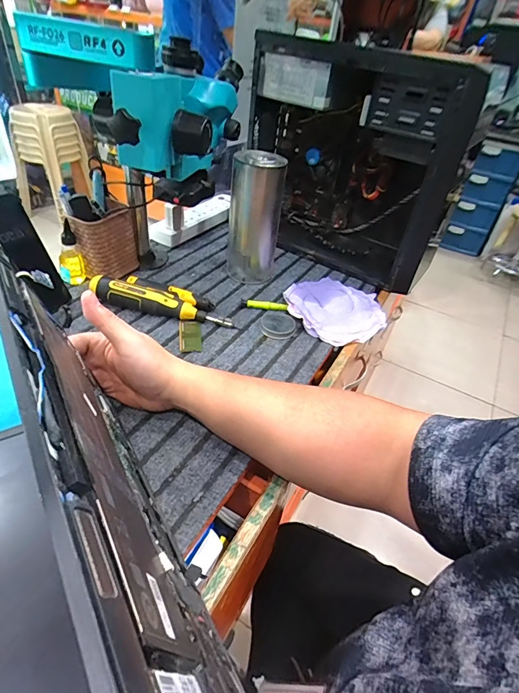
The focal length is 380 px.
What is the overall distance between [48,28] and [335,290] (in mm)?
520

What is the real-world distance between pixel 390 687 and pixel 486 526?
0.132 metres

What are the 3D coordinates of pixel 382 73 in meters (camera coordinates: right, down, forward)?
(0.194, -0.432, 0.608)

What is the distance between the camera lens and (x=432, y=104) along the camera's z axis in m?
0.575

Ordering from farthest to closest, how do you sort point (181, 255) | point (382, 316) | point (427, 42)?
point (427, 42) > point (181, 255) > point (382, 316)

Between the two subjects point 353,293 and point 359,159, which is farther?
point 359,159

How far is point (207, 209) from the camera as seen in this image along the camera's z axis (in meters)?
0.885

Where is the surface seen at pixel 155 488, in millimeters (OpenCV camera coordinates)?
(-102, 140, 379)

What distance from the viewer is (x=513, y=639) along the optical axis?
0.775 feet

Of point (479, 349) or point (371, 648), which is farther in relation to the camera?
point (479, 349)

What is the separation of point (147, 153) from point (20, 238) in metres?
0.217

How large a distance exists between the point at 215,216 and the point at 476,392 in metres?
1.430

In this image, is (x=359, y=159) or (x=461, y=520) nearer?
(x=461, y=520)

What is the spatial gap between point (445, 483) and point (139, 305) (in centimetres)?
46.2

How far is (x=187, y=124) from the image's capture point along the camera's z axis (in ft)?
1.653

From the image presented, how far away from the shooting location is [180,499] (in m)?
0.374

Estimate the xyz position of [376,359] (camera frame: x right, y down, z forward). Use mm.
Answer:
(440, 51, 1448)

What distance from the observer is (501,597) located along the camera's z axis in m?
0.265

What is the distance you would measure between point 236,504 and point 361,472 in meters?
0.170

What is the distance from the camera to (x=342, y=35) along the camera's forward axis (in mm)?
1408

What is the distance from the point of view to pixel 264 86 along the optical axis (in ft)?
2.387

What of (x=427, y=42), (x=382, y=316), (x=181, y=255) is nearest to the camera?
(x=382, y=316)

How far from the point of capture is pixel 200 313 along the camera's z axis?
59.0 centimetres
